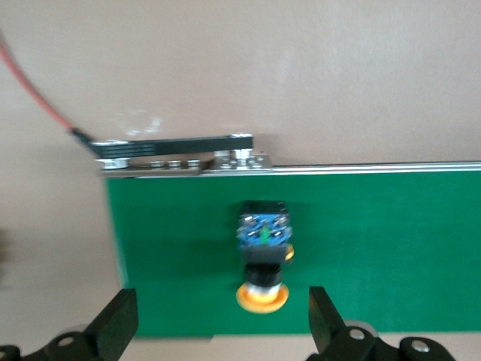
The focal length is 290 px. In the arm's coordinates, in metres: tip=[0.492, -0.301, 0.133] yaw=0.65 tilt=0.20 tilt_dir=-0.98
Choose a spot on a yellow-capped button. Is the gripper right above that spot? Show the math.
Yellow-capped button: at (263, 252)
Spot straight below the gripper: (230, 236)
Error right in the picture ~ 0.024 m
Error up in the picture ~ -0.001 m
Picture right, in the arm's axes = (cos(yaw), sin(yaw)) = (cos(0.65), sin(0.65)) = (0.796, 0.605)
Picture up, in the arm's axes = (-sin(yaw), cos(yaw)) = (-0.605, 0.796)
Move = error right * picture right + error up * picture up = 0.024 * (0.796, 0.605) + (-0.001) * (-0.605, 0.796) = (0.020, 0.014) m
New position = tip + move = (0.492, -0.301) + (0.020, 0.014) = (0.512, -0.287) m
Distance to move = sqrt(0.020**2 + 0.014**2) = 0.024 m
Lined up (within 0.02 m)? 0.024 >= 0.02, so no
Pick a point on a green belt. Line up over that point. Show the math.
Green belt: at (391, 248)
Spot straight below the gripper: (230, 236)
Error right in the picture ~ 0.130 m
Error up in the picture ~ -0.012 m
Picture right, in the arm's axes = (cos(yaw), sin(yaw)) = (cos(0.65), sin(0.65)) = (0.796, 0.605)
Picture up, in the arm's axes = (-sin(yaw), cos(yaw)) = (-0.605, 0.796)
Move = error right * picture right + error up * picture up = 0.130 * (0.796, 0.605) + (-0.012) * (-0.605, 0.796) = (0.111, 0.069) m
New position = tip + move = (0.492, -0.301) + (0.111, 0.069) = (0.603, -0.232) m
Distance to move = sqrt(0.111**2 + 0.069**2) = 0.131 m
Already lined up (within 0.02 m)? 0.131 >= 0.02, so no
